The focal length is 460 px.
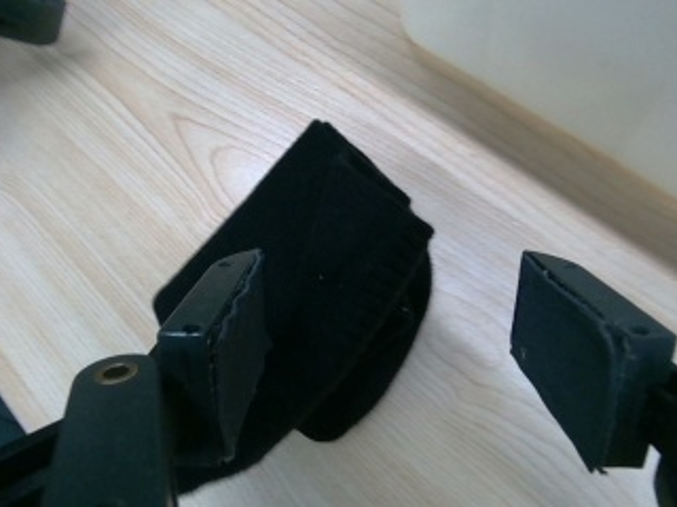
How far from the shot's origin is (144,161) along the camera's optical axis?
206mm

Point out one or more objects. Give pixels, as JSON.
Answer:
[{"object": "cloth", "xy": [348, 263]}]

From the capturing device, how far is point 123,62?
229 millimetres

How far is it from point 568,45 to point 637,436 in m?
0.113

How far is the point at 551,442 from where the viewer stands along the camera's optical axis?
141mm

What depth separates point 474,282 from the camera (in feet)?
0.530

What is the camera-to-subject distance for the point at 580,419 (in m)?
0.075

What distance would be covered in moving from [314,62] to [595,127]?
120 mm

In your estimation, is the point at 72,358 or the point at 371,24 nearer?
the point at 72,358

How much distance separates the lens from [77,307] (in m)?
0.187

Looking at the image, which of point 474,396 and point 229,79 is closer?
point 474,396

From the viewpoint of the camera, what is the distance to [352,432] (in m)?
0.153

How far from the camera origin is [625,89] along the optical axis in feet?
0.429

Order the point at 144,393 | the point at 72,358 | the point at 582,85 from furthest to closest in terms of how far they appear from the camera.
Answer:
the point at 72,358
the point at 582,85
the point at 144,393

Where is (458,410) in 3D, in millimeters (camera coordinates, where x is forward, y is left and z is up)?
(149, -39, -51)

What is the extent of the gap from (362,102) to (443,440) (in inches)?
5.35

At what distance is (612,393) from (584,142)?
124 millimetres

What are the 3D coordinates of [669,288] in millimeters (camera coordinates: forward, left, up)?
(149, -110, -12)
